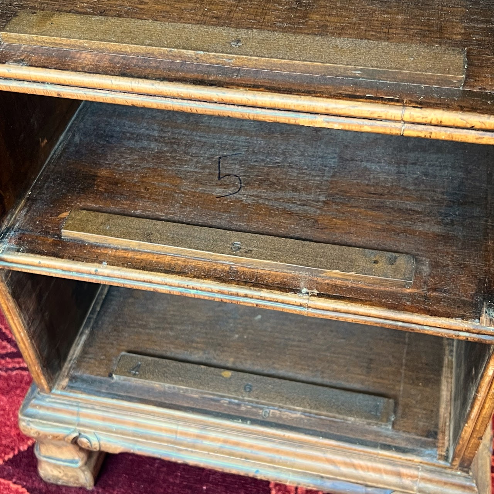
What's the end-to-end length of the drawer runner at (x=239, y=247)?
240 millimeters
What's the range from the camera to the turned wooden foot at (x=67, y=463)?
848 millimeters
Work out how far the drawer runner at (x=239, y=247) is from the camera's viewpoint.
708 millimeters
